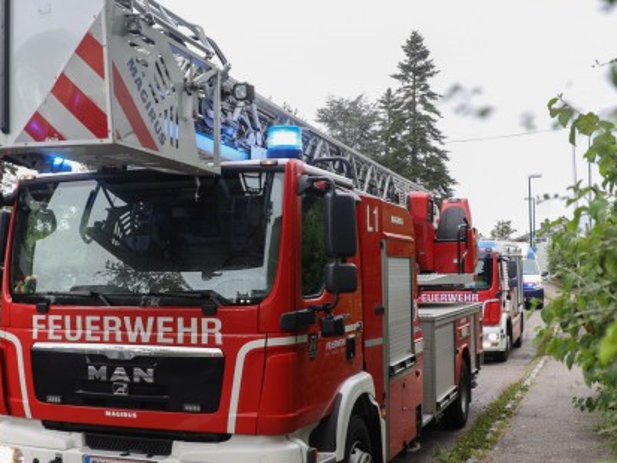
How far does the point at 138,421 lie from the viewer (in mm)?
4520

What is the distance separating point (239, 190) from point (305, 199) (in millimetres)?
410

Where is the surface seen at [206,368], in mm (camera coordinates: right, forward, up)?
(-587, 4445, -789)

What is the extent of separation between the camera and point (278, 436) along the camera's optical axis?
4.41 metres

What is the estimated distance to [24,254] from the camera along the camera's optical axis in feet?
16.6

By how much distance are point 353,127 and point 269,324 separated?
4832cm

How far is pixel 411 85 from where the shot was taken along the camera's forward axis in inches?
1775

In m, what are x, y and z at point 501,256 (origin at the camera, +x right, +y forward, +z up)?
(3.94, 16.23, -0.51)

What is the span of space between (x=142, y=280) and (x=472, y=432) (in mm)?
5563

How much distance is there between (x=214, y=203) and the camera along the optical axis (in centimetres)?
475

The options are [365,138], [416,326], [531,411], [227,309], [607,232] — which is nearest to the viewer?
[607,232]

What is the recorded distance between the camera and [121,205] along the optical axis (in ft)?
16.0

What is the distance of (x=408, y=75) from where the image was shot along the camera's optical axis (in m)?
45.1

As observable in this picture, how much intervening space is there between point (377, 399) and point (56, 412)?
2.37m

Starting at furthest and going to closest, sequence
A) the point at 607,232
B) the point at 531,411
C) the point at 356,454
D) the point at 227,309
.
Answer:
the point at 531,411
the point at 356,454
the point at 227,309
the point at 607,232

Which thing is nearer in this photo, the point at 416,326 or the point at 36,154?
the point at 36,154

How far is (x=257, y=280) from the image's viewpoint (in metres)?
4.53

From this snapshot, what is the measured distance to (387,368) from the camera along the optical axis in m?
6.10

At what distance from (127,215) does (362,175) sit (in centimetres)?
390

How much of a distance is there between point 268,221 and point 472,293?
10377 mm

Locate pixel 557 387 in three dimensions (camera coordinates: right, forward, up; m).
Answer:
(4.03, 12.79, -2.53)

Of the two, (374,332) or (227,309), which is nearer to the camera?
(227,309)
